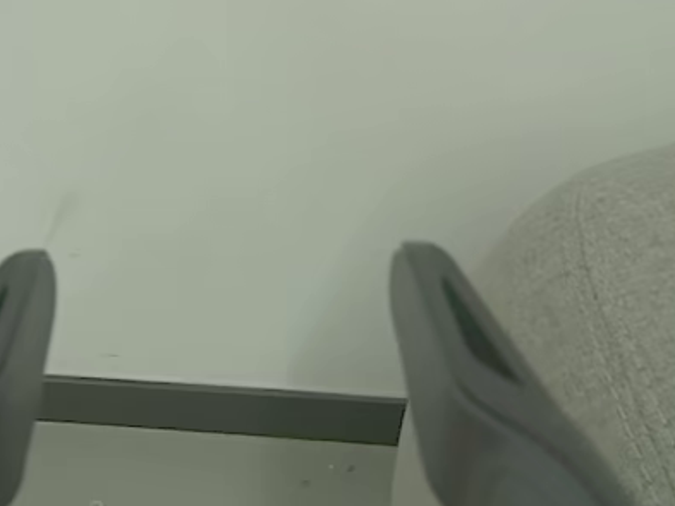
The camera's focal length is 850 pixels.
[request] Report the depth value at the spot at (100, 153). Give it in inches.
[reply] 18.1
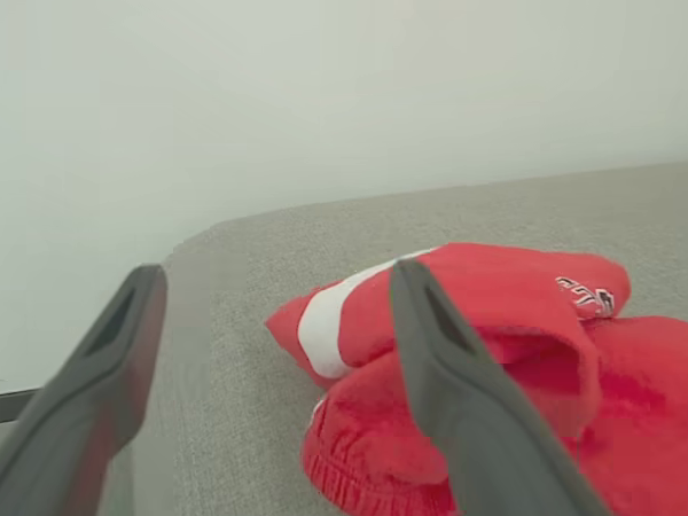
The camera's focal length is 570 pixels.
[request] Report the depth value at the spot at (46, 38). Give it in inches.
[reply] 17.2
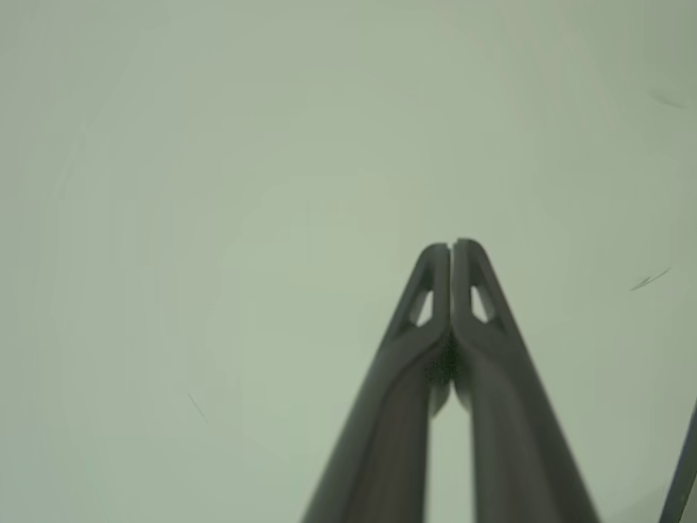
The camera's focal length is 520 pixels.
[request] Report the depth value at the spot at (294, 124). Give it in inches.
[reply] 21.4
